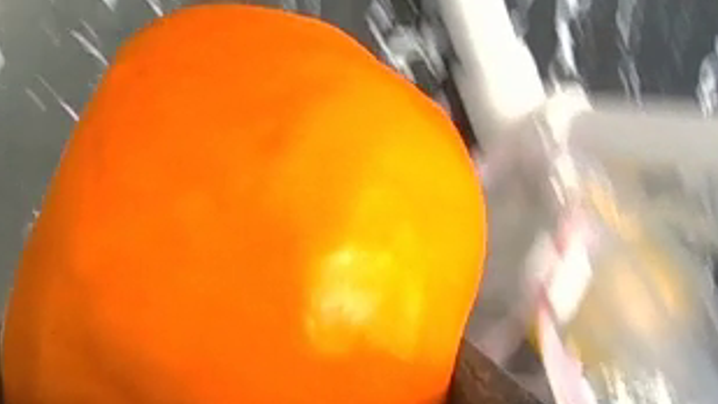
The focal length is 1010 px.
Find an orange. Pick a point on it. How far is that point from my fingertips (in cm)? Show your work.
Where the fingertips would meet: at (230, 343), depth ≈ 14.9 cm
Orange: at (254, 247), depth ≈ 10.7 cm
Ahead = object depth - fingertip depth = 10.7 - 14.9 = -4.2 cm
Right of the fingertips ≈ 0.3 cm
Down from the fingertips ≈ -1.5 cm
Straight-line distance = sqrt(ahead^2 + right^2 + down^2) = sqrt((-4.2)^2 + 0.3^2 + (-1.5)^2) = 4.5 cm
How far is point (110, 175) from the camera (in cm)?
11.3
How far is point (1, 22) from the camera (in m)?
0.304
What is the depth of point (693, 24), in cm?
56.5
